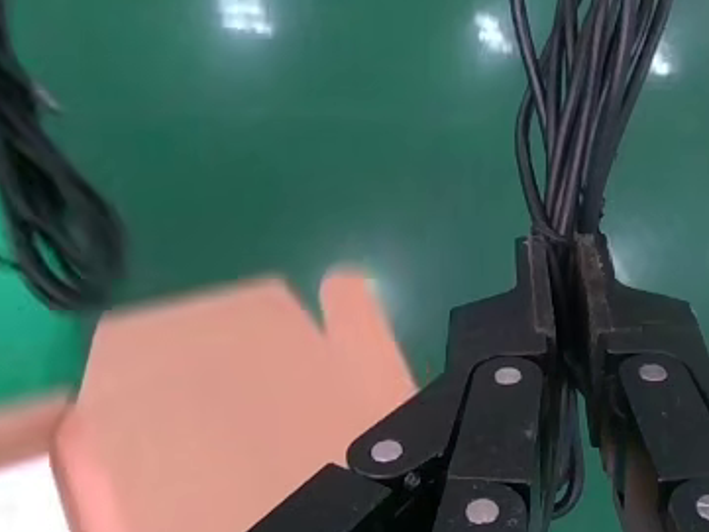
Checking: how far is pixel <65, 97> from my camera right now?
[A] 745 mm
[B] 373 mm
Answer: [A]
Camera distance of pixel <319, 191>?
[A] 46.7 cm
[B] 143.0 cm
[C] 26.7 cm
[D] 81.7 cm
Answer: [D]
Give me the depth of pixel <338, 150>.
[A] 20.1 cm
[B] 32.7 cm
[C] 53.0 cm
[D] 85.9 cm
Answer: [D]
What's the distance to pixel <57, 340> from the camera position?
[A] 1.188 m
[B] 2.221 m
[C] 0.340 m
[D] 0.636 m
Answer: [D]
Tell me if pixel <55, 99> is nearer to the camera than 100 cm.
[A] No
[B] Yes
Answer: [B]
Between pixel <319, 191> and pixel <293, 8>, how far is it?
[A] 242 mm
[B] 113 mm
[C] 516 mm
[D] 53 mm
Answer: [A]
